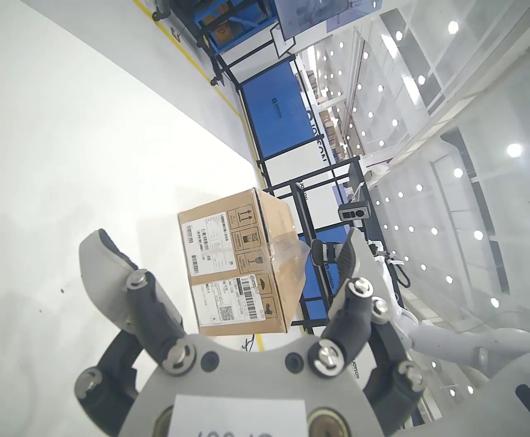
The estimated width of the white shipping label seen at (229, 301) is 7 centimetres.
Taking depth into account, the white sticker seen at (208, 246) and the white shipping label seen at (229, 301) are 10 centimetres apart.
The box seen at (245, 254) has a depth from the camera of 33 centimetres.
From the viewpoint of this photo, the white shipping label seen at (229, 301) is 34 centimetres away.
